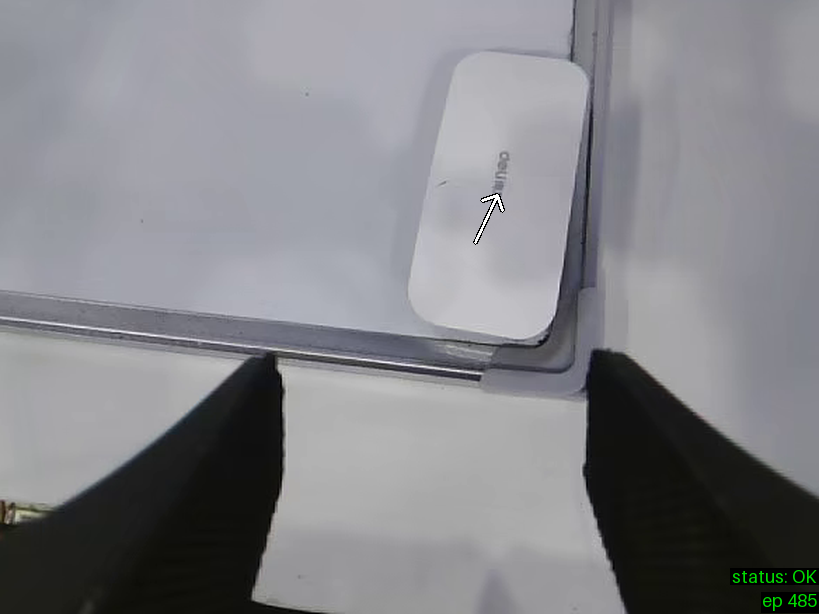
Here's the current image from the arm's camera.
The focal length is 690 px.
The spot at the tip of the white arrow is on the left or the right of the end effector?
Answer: Easy: right.
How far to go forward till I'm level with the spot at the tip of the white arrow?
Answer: 17.7 cm or so.
